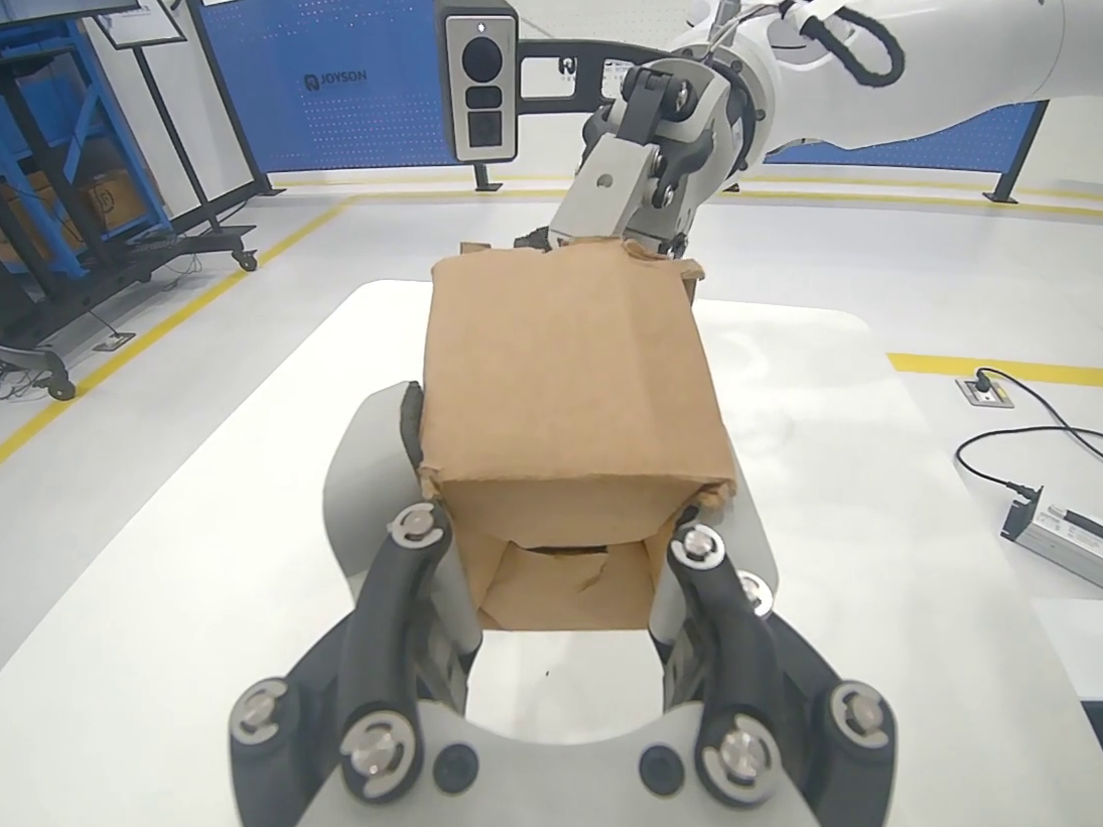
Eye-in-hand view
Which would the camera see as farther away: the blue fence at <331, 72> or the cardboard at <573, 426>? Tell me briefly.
The blue fence is more distant.
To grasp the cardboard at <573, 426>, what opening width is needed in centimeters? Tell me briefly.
Roughly 7 cm.
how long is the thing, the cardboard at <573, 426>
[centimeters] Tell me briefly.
11 cm, roughly.
